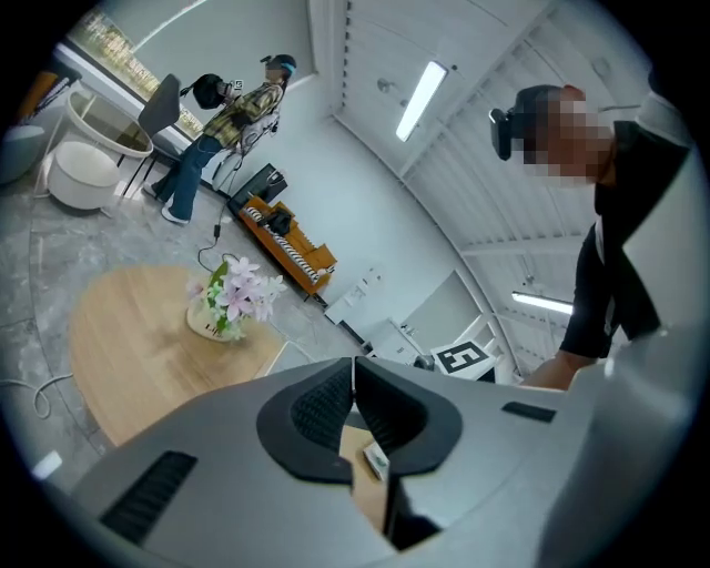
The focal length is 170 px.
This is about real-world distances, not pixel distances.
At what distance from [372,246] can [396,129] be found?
210.9 cm

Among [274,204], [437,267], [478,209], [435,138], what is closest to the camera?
[435,138]

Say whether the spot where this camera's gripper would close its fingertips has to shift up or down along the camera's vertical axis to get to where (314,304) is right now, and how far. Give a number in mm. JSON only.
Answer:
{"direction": "down", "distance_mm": 352}

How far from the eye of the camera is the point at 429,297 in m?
3.329

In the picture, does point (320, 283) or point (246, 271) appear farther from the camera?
point (320, 283)

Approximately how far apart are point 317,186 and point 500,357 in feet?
21.684

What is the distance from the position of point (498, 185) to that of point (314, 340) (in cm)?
301.5

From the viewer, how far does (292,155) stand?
271.7 cm

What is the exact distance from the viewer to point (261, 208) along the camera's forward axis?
92.79 inches

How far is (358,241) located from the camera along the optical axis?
10.032 feet

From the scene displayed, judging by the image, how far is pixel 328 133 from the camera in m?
2.739

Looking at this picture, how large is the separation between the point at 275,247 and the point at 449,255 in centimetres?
331.9

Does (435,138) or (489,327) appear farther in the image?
(489,327)

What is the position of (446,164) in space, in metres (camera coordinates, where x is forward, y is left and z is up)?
(2.020, -1.377, 1.740)

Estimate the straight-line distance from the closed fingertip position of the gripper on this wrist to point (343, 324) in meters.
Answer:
3.177

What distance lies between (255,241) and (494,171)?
3562 millimetres

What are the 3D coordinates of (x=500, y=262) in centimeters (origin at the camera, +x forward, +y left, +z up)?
(249.6, -269.9, 33.9)

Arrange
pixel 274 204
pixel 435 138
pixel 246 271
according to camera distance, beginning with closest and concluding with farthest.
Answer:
pixel 246 271 → pixel 435 138 → pixel 274 204

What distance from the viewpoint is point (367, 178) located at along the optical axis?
293.7cm

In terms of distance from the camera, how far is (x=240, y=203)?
7.773 ft

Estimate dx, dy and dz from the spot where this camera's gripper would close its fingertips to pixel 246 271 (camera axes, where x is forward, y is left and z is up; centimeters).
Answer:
(21.8, 24.2, 7.4)

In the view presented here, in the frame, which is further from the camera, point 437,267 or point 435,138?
point 437,267

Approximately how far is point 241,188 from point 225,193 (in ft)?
1.554

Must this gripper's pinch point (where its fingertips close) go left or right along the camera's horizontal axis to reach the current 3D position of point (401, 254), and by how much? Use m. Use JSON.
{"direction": "right", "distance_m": 0.896}

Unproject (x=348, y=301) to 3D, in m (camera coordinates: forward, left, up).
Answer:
(2.835, 0.095, -0.351)

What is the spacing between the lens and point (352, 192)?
115.90 inches

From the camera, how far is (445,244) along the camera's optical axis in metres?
3.223
